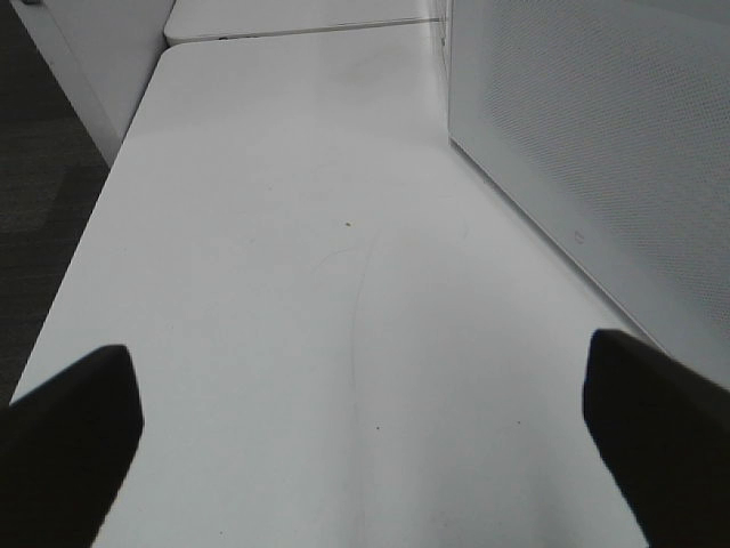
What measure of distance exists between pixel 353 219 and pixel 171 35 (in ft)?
1.36

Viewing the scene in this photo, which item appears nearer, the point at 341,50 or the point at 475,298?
the point at 475,298

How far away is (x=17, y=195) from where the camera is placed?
1.64m

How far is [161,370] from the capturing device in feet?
1.38

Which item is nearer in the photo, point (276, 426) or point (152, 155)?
point (276, 426)

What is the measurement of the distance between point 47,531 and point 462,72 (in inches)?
17.46

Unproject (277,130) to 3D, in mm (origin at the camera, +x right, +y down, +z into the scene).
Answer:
(-89, -124, 589)

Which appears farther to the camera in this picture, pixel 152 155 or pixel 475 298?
pixel 152 155

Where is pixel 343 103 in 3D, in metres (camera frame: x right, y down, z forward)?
(-0.020, -0.156, 0.606)

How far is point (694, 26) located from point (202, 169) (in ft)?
1.43

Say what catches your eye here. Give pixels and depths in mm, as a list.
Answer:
- table [298, 287]: 456 mm
- perforated white panel [593, 137]: 353 mm

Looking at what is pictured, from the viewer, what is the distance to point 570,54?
34.1 cm

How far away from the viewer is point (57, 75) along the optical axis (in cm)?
54.0

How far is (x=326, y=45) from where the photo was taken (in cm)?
68.2

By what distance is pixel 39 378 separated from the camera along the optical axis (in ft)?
1.41

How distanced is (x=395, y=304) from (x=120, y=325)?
8.64 inches

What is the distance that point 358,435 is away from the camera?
372 millimetres

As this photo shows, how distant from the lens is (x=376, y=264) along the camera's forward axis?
46.2 centimetres
